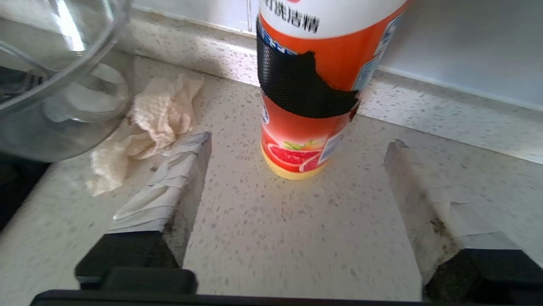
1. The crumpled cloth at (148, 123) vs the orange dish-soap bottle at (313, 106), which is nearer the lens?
The orange dish-soap bottle is closest.
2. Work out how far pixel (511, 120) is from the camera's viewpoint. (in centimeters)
20.2cm, roughly.
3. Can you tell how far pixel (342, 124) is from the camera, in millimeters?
Somewhere near 150mm.
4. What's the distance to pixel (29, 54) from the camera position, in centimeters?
Estimated at 24.1cm.
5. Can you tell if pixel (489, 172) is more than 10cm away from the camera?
Yes.
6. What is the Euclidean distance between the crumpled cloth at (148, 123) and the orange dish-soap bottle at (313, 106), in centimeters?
About 14.0cm apart.
